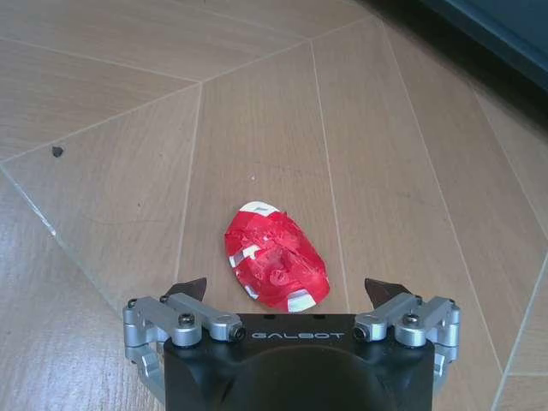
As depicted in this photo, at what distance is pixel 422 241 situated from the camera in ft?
1.132

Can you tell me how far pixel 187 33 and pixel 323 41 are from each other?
0.196 metres

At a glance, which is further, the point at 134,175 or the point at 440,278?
the point at 440,278

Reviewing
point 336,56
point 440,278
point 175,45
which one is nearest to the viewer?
point 440,278

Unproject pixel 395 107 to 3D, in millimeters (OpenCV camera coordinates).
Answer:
(171, -136, 451)

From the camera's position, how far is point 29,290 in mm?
226

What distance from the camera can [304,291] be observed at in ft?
0.799

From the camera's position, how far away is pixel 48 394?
20.4 centimetres

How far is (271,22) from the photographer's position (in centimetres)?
47.1

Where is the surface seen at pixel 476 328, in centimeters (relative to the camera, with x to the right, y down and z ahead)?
(19.6, 11.4, 31.2)

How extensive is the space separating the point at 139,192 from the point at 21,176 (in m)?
0.089

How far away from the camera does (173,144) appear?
0.317 metres

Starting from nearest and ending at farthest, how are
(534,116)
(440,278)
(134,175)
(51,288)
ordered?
1. (51,288)
2. (134,175)
3. (440,278)
4. (534,116)

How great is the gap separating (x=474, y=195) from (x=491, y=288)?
12.0 cm

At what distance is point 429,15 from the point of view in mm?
621

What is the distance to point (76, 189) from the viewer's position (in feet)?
0.883

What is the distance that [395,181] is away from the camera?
1.243 feet

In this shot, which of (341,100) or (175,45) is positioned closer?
(175,45)

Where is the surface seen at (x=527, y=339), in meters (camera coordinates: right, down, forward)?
(0.253, 0.128, 0.323)

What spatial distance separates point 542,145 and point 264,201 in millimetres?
476

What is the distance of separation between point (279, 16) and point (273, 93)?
0.560 ft

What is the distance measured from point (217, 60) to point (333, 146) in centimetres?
17.2

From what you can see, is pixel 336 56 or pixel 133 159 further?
pixel 336 56
